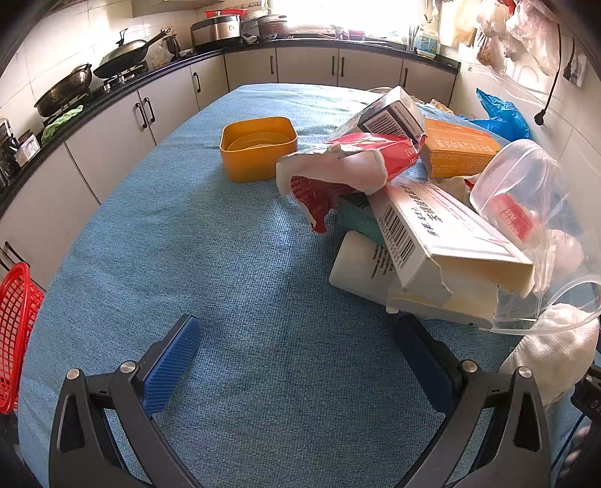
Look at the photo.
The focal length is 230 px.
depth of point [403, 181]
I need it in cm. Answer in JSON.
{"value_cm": 11.3}
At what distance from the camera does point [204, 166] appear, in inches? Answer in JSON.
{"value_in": 7.7}
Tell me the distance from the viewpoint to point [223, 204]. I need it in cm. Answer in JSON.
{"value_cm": 16.3}
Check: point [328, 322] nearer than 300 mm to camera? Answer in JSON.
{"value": true}
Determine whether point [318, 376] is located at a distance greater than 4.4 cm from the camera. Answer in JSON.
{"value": true}
